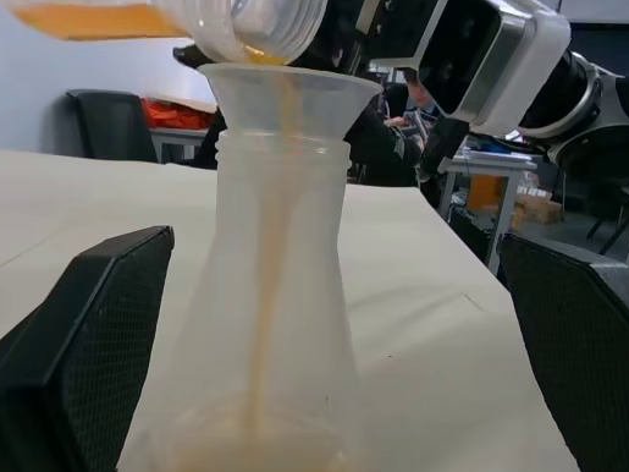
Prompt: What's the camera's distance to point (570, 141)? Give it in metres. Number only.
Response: 0.340

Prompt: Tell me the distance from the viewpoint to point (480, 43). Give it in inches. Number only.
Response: 6.9

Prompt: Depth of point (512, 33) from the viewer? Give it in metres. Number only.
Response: 0.167

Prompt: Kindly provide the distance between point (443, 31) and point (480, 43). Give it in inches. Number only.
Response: 0.7

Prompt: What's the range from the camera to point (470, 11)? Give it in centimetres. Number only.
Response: 17.6

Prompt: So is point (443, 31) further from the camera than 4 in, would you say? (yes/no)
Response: yes

